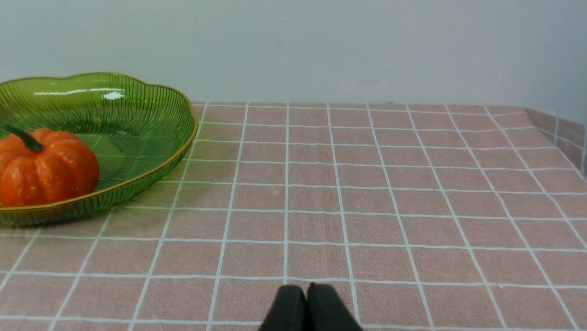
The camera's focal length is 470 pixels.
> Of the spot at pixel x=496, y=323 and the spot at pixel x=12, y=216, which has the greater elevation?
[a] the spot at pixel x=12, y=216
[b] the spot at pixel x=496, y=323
a
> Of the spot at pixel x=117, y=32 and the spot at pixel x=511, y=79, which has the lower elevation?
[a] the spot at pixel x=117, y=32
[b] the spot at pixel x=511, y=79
b
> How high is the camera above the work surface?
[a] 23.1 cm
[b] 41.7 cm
a
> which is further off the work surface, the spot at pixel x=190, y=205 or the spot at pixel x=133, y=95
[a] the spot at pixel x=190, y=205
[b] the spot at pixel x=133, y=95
b
